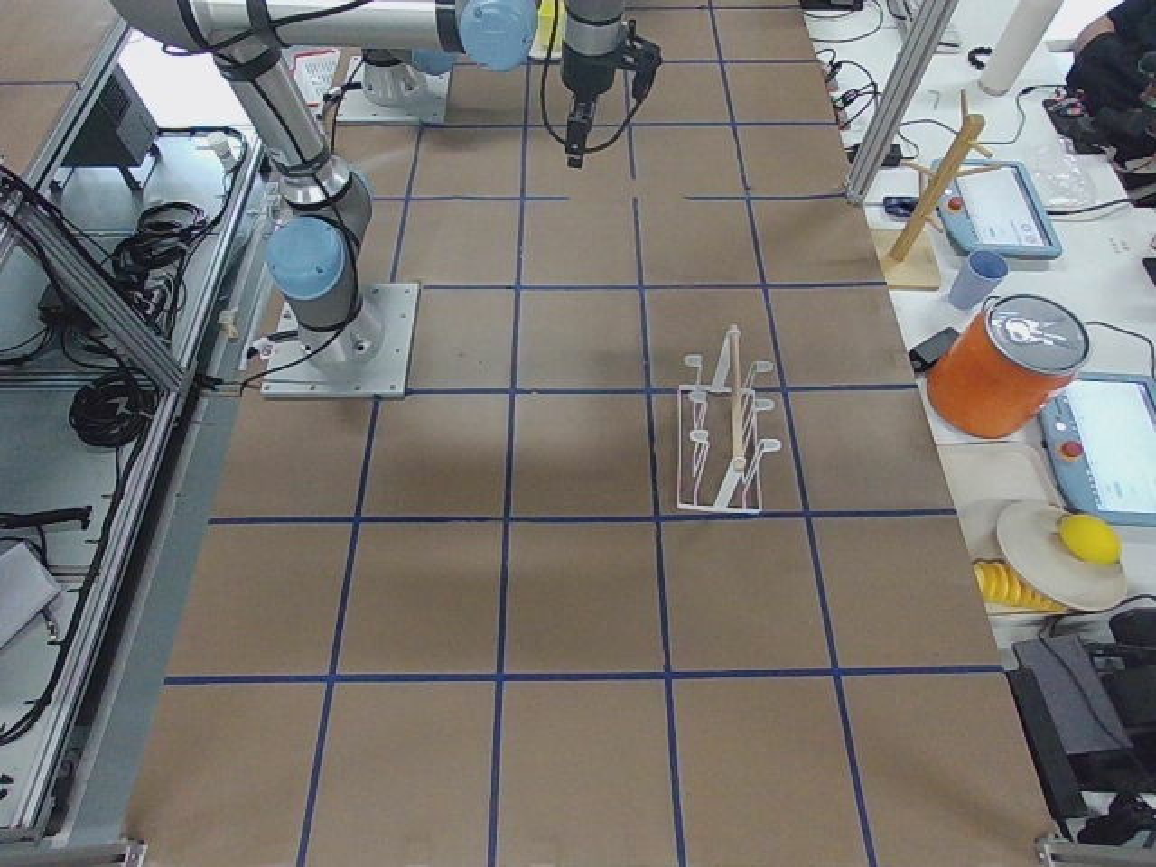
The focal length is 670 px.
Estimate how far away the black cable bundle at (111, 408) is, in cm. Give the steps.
Actual size ≈ 21.9 cm
Edge pixels: (94, 442), (128, 373)
Size in the image = √((128 - 94)² + (442 - 373)²) = 77 px
Depth = focal length × actual size / size in the image = 670 × 21.9 / 77 = 190.6 cm
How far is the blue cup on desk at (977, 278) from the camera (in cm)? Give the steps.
Actual size ≈ 12.5 cm
Edge pixels: (955, 303), (999, 253)
Size in the image = √((999 - 955)² + (303 - 253)²) = 67 px
Depth = focal length × actual size / size in the image = 670 × 12.5 / 67 = 125.0 cm
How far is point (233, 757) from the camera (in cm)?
89.5
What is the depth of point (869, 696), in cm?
92.8
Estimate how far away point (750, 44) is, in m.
1.69
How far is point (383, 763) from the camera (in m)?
0.89
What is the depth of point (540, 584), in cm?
100.8
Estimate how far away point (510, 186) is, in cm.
144.2
